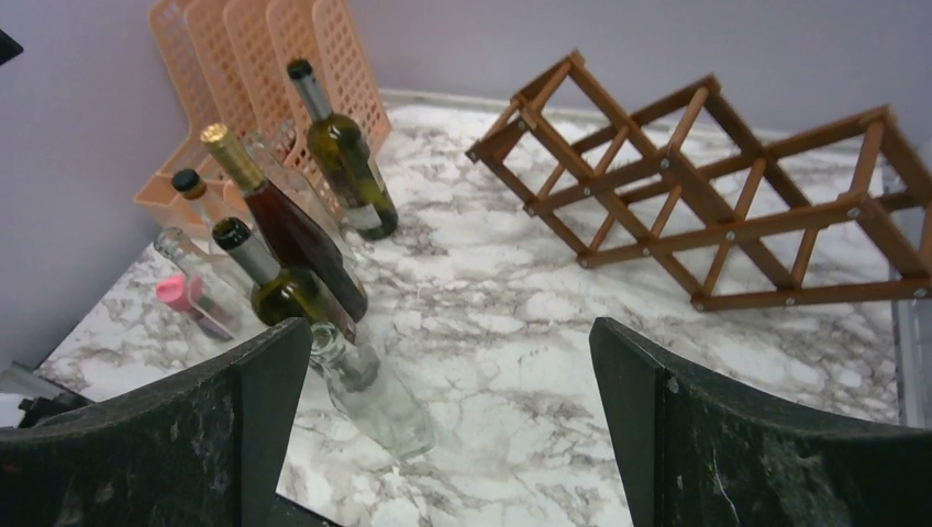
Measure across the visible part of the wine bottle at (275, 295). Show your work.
Physical span ≈ 5.9 cm
Edge pixels: (259, 318), (295, 269)
Span in the image = √((295 − 259)² + (318 − 269)²) = 61 px
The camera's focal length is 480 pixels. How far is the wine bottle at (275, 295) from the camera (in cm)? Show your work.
Distance = focal length × physical span ÷ span in the image = 480 × 5.9 ÷ 61 = 46.4 cm
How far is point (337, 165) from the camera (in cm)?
62.8
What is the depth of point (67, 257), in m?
0.77
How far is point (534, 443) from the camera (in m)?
0.54
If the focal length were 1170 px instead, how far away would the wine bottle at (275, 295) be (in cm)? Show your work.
Distance = focal length × physical span ÷ span in the image = 1170 × 5.9 ÷ 61 = 113.2 cm
